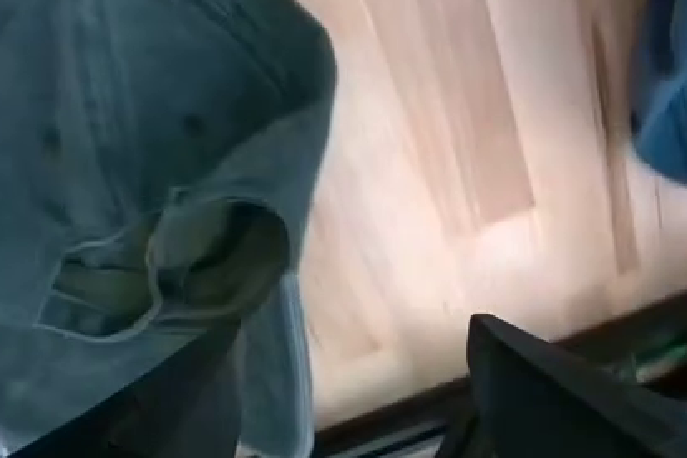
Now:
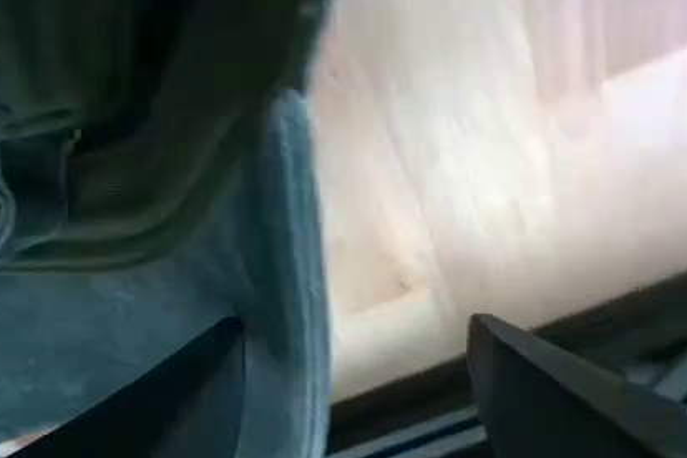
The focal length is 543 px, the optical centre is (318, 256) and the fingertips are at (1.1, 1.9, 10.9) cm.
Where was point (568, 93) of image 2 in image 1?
[463, 234]
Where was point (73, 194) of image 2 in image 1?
[187, 295]
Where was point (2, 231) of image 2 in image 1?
[154, 310]
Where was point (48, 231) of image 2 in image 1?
[174, 312]
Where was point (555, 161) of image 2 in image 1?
[463, 273]
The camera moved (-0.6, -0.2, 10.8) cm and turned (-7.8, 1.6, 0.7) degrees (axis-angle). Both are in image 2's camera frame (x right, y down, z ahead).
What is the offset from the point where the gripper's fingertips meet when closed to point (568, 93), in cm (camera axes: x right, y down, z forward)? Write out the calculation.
Match in image 1: (463, 234)
Lens distortion: small
Without the rotation = (463, 234) rotated by (7.8, -1.6, -0.7) degrees = (448, 158)
Disparity in x = 448 - 568 = -120 px
Pixels from centre = 448 - 318 = 130 px
Depth = (focal length × move right - pixels from centre × move ahead) / disparity = (543 × (-0.6) - 130 × 10.8) / (-120) = (-325.8 - 1404) / (-120) = -1729.8 / (-120) = 14.4 cm
Right of the camera = (x - centre x) × depth / focal length = (568 - 318) × 14.4 / 543 = 6.6 cm
Down from the camera = (y - centre y) × depth / focal length = (93 - 256) × 14.4 / 543 = -4.3 cm
From the fingertips = (right, down, depth) - fingertips = (6.6, -4.3, 14.4) - (1.1, 1.9, 10.9) = (5.5, -6.2, 3.5) cm
Between the fingers? no
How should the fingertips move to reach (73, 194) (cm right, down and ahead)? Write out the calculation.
Match in image 1: (187, 295)
Lens distortion: small
Without the rotation = (187, 295) rotated by (7.8, -1.6, -0.7) degrees = (171, 223)
Disparity in x = 171 - 73 = 98 px
Pixels from centre = 171 - 318 = -147 px
Depth = (focal length × move right - pixels from centre × move ahead) / disparity = (543 × (-0.6) - (-147) × 10.8) / 98 = (-325.8 - (-1587.6)) / 98 = 1261.8 / 98 = 12.9 cm
Right of the camera = (x - centre x) × depth / focal length = (73 - 318) × 12.9 / 543 = -5.8 cm
Down from the camera = (y - centre y) × depth / focal length = (194 - 256) × 12.9 / 543 = -1.5 cm
From the fingertips = (right, down, depth) - fingertips = (-5.8, -1.5, 12.9) - (1.1, 1.9, 10.9) = (-6.9, -3.4, 2.0) cm
Between the fingers? no
